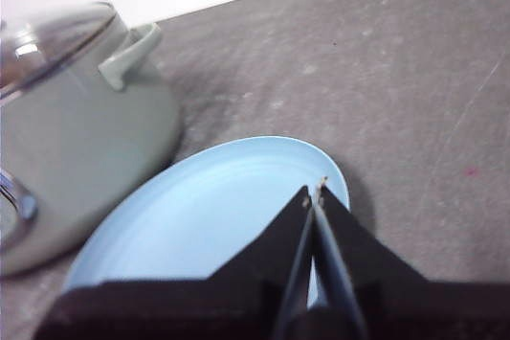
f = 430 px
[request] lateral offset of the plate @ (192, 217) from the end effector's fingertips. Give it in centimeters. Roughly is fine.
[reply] left by 9 centimetres
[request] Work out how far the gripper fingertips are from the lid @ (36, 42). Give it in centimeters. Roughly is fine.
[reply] 42 centimetres
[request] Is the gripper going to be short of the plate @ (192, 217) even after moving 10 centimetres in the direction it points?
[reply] yes
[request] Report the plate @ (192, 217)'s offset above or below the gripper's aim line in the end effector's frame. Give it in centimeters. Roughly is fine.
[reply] down by 12 centimetres
